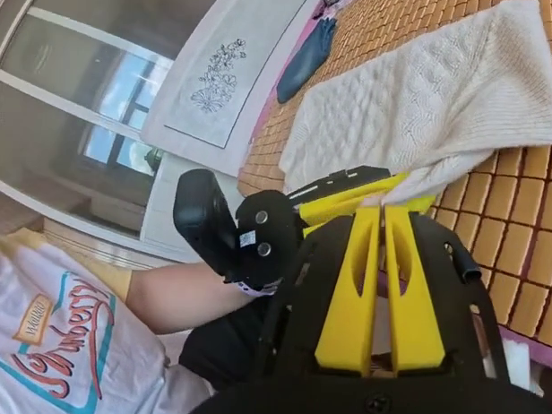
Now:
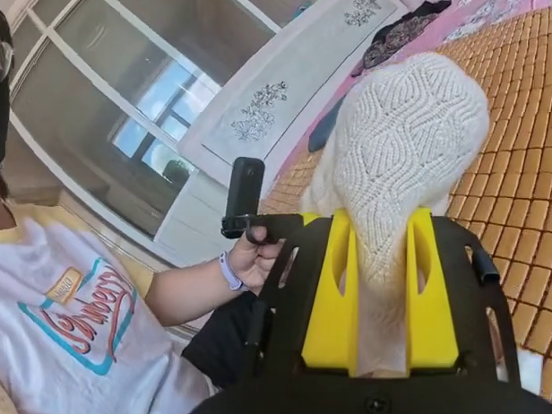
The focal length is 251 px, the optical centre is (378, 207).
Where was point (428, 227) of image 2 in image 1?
moved
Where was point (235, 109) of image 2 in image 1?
[192, 80]
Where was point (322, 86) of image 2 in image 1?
[282, 35]
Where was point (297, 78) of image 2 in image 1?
[254, 31]
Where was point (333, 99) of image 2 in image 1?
[297, 43]
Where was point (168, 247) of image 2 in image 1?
[155, 241]
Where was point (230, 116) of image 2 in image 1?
[188, 88]
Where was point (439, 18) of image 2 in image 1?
out of view
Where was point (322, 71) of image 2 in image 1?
[279, 19]
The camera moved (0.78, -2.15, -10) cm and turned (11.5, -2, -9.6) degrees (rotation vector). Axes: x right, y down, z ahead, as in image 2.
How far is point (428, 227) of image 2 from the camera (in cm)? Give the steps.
Match in image 1: it moved, so can't triangulate
Estimated depth ≈ 10.1 cm
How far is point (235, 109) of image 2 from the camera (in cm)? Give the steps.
Match in image 1: (192, 80)
Lens distortion: too large to triangulate
Estimated depth ≈ 119.0 cm
